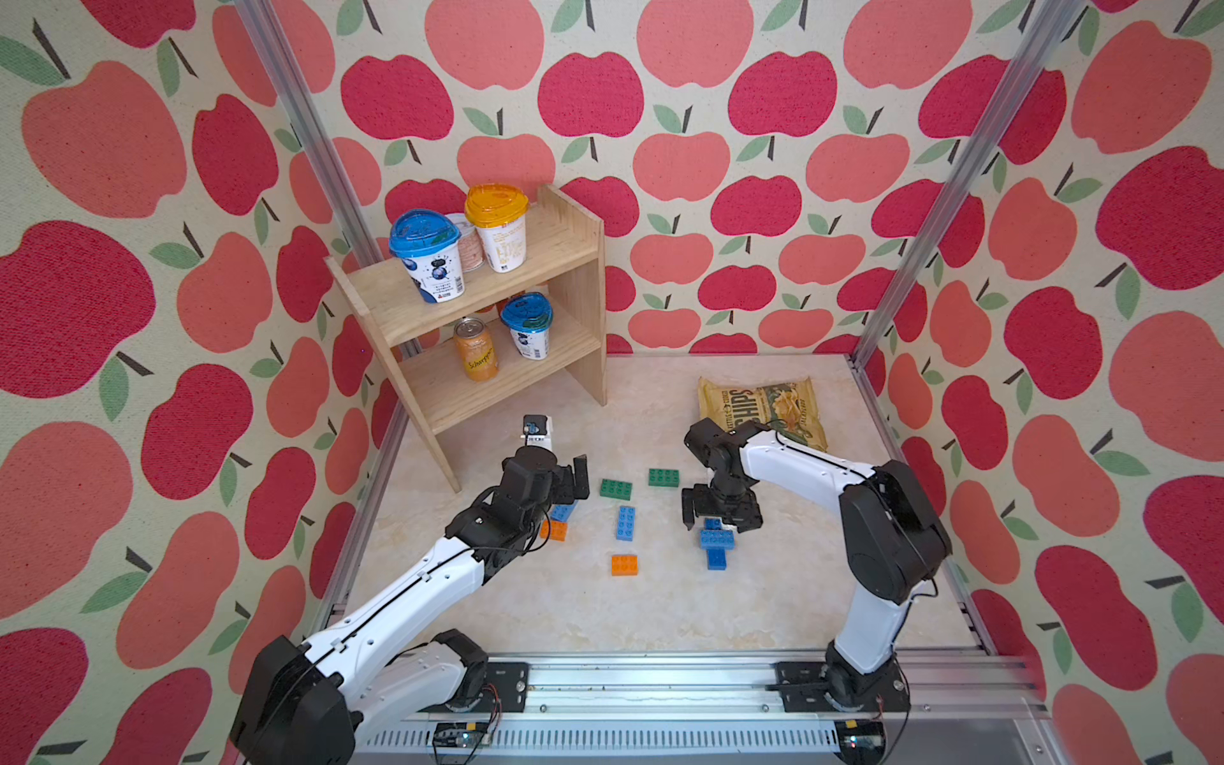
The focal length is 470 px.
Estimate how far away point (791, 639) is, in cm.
80.8
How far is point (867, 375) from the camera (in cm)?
126.1
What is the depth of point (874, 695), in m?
0.696
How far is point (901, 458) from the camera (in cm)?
109.4
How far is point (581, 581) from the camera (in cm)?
87.5
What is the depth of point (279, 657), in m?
0.418
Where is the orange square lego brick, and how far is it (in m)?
(621, 565), 0.871 m
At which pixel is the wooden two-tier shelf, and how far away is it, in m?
(566, 269), 0.792 m
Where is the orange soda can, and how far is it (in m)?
(475, 345), 0.818 m
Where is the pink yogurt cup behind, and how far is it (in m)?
(475, 261), 0.760 m
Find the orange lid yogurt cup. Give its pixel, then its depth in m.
(505, 248), 0.722 m
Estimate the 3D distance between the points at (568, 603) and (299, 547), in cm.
48.5
